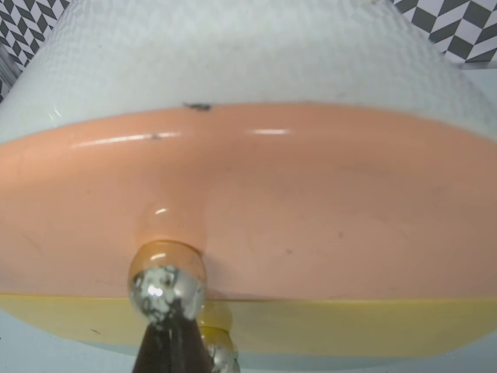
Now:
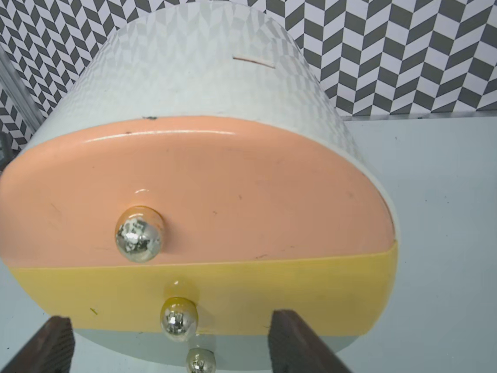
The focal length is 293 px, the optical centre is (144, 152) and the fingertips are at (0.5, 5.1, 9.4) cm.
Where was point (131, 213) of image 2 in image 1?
[152, 252]
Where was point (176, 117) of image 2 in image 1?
[253, 106]
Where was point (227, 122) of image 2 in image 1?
[358, 117]
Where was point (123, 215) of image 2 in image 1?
[140, 253]
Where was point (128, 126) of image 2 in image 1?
[156, 121]
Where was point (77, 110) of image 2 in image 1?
[57, 84]
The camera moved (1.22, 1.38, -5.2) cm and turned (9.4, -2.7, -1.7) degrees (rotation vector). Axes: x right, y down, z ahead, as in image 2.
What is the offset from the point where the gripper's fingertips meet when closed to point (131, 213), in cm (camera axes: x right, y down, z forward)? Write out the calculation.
In image 1: (152, 252)
Lens distortion: small
Corrected for the turn = (152, 252) rotated by (-9.4, 2.7, 1.7) degrees = (163, 310)
Parallax in y = 310 - 213 = 97 px
Pixels from centre = 310 - 152 = 158 px
Depth = (focal length * move down - pixels from centre * move ahead) / parallax = (293 * 1.38 - 158 * (-5.2)) / 97 = (404.34 - (-821.6)) / 97 = 1225.94 / 97 = 12.6 cm
Right of the camera = (x - centre x) * depth / focal length = (131 - 144) * 12.6 / 293 = -0.6 cm
Down from the camera = (y - centre y) * depth / focal length = (213 - 152) * 12.6 / 293 = 2.6 cm
Offset = (right, down, depth) - fingertips = (-0.6, 2.6, 12.6) - (0.5, 5.1, 9.4) = (-1.1, -2.5, 3.2) cm
If I closed now, would that point be between the fingertips? no
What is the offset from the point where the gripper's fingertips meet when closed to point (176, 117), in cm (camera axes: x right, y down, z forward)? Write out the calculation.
In image 1: (253, 106)
Lens distortion: small
Corrected for the turn = (253, 106) rotated by (-9.4, 2.7, 1.7) degrees = (268, 158)
Parallax in x = 268 - 176 = 92 px
Pixels from centre = 268 - 144 = 124 px
Depth = (focal length * move right - pixels from centre * move ahead) / parallax = (293 * 1.22 - 124 * (-5.2)) / 92 = (357.46 - (-644.8)) / 92 = 1002.26 / 92 = 10.9 cm
Right of the camera = (x - centre x) * depth / focal length = (176 - 144) * 10.9 / 293 = 1.2 cm
Down from the camera = (y - centre y) * depth / focal length = (117 - 152) * 10.9 / 293 = -1.3 cm
Offset = (right, down, depth) - fingertips = (1.2, -1.3, 10.9) - (0.5, 5.1, 9.4) = (0.7, -6.4, 1.5) cm
If I closed now, would that point be between the fingertips? no
